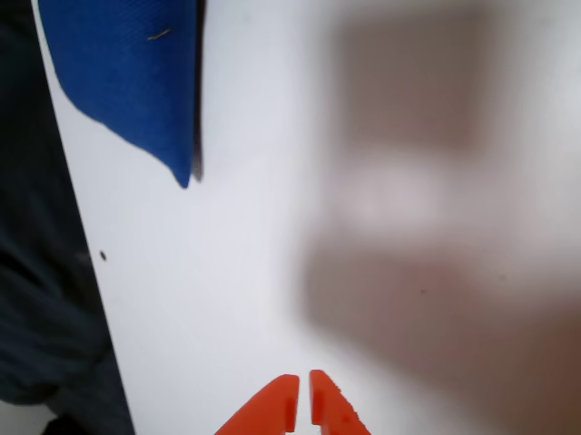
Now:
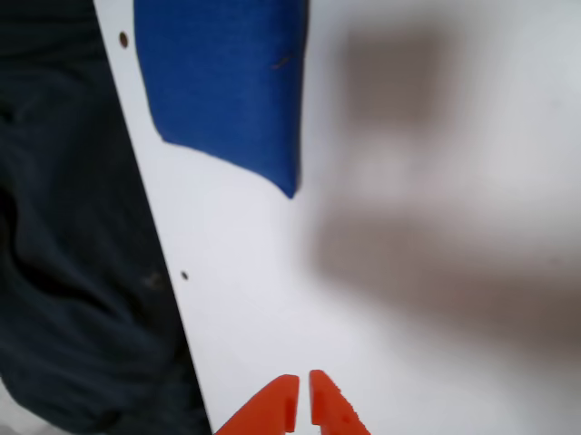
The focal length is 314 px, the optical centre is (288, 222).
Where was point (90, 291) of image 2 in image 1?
[18, 259]
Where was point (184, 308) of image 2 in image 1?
[103, 291]
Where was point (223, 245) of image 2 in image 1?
[139, 230]
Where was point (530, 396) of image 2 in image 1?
out of view
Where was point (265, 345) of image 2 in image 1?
[178, 342]
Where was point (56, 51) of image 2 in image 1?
out of view
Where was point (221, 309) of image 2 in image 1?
[138, 298]
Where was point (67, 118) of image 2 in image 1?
[4, 71]
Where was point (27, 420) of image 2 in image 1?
out of view
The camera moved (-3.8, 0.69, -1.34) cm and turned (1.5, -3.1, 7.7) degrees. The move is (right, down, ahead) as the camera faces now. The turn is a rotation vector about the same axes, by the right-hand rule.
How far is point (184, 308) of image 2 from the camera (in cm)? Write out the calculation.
Match in image 1: (103, 291)
Lens distortion: small
Corrected for the turn = (103, 291) rotated by (-1.5, 3.1, -7.7) degrees = (135, 320)
Disparity in x = 135 - 184 = -49 px
Pixels from centre = 135 - 288 = -153 px
Depth = (focal length * move right - pixels from centre * move ahead) / disparity = (314 * (-3.8) - (-153) * (-1.34)) / (-49) = (-1193.2 - 205.02) / (-49) = -1398.22 / (-49) = 28.5 cm
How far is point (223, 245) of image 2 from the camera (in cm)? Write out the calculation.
Match in image 1: (139, 230)
Lens distortion: small
Corrected for the turn = (139, 230) rotated by (-1.5, 3.1, -7.7) degrees = (162, 256)
Disparity in x = 162 - 223 = -61 px
Pixels from centre = 162 - 288 = -126 px
Depth = (focal length * move right - pixels from centre * move ahead) / disparity = (314 * (-3.8) - (-126) * (-1.34)) / (-61) = (-1193.2 - 168.84) / (-61) = -1362.04 / (-61) = 22.3 cm
